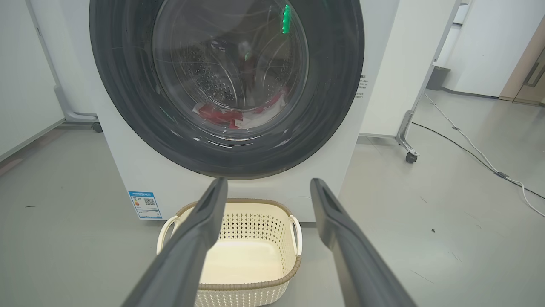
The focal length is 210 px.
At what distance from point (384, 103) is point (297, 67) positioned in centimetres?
84.5

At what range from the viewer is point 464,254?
0.632m

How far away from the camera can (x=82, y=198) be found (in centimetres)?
67.8

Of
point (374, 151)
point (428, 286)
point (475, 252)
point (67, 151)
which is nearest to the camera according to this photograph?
point (428, 286)

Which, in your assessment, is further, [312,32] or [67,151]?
[67,151]

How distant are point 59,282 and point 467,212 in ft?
4.367

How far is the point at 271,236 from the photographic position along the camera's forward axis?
23.21 inches

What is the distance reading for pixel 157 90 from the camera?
1.335 ft

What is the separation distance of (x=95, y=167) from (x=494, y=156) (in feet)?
7.076

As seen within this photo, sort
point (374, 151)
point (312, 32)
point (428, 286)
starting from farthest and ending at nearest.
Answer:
point (374, 151)
point (428, 286)
point (312, 32)

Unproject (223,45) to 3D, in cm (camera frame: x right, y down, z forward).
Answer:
(-10.2, -24.6, 42.0)

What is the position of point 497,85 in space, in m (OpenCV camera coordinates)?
(2.985, -1.072, 2.592)

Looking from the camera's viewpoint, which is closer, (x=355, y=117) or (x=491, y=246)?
(x=355, y=117)

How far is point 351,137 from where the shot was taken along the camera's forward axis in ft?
1.593

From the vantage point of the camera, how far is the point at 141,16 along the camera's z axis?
0.335 metres

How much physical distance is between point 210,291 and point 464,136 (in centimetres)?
191.9

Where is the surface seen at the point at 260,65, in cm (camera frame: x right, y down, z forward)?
(-2.8, -21.4, 44.0)

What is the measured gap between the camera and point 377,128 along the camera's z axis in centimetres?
115.0

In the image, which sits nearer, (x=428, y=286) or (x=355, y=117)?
(x=355, y=117)

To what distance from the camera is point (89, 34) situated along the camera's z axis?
1.122 ft

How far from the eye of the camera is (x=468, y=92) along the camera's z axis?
2661 millimetres

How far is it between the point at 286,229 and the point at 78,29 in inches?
22.89

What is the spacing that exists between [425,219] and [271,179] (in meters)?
0.628
